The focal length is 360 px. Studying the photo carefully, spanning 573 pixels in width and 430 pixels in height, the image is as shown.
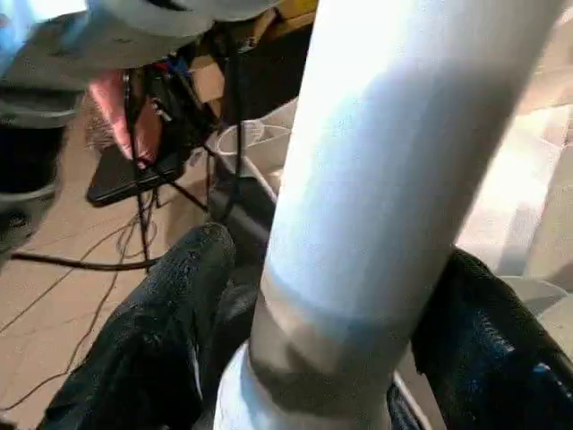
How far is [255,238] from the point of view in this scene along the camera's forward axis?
11.68 inches

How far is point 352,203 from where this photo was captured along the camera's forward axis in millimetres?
67

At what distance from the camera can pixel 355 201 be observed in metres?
0.067

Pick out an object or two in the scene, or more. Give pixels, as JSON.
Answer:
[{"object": "leg", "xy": [403, 170]}]
